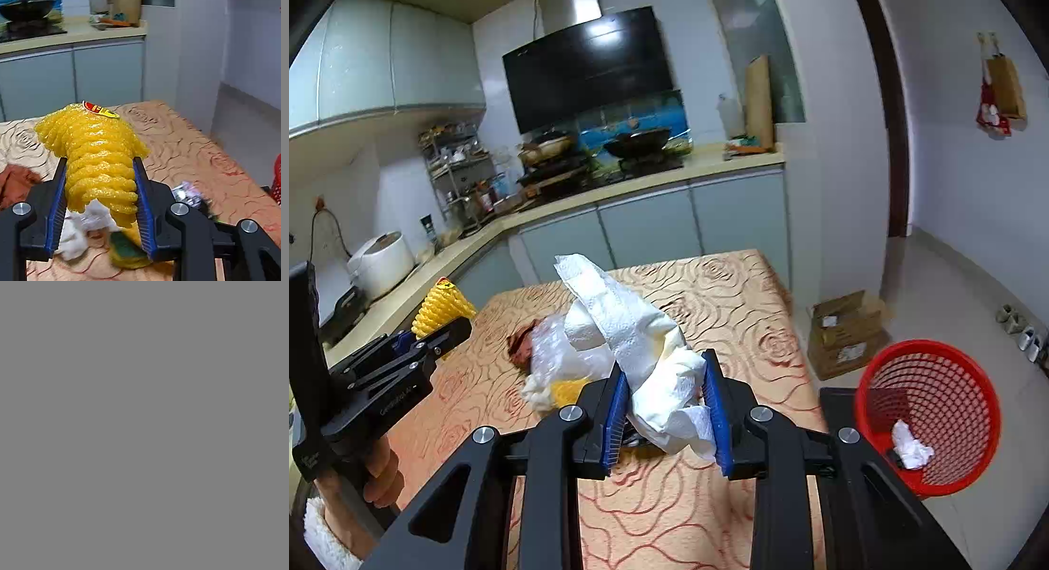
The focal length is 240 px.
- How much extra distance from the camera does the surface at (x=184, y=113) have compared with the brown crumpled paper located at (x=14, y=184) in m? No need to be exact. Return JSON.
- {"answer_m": 0.89}
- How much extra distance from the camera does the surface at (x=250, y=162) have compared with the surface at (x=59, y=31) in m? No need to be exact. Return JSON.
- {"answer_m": 0.49}
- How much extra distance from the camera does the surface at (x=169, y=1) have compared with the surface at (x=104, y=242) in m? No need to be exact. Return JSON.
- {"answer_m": 0.62}
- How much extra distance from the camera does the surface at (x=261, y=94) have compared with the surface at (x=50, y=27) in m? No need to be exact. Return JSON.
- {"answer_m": 1.03}
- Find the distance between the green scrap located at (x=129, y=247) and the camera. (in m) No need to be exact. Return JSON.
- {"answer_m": 0.23}
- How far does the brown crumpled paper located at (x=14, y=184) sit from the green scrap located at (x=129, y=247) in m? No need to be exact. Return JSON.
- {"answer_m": 0.17}
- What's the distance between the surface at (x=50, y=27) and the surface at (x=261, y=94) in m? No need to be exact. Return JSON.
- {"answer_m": 2.00}
